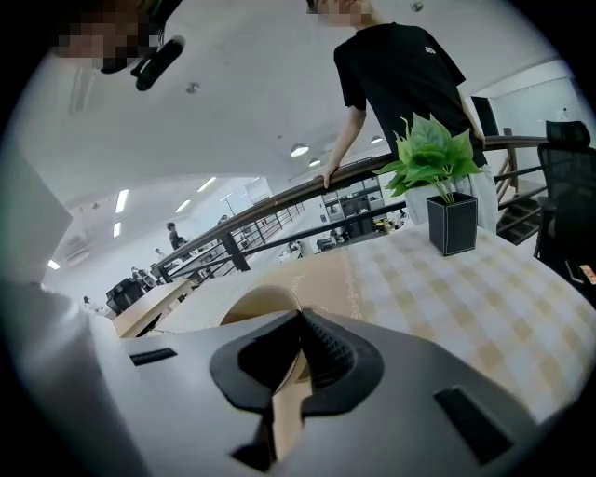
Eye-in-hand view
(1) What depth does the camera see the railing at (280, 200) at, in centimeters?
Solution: Around 66.1cm.
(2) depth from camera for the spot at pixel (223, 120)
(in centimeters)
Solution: Around 210.3cm.
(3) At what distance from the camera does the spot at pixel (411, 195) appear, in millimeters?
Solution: Close to 435mm.
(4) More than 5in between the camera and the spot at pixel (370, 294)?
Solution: Yes
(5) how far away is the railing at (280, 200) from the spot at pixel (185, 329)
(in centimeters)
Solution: It comes to 63.9cm.
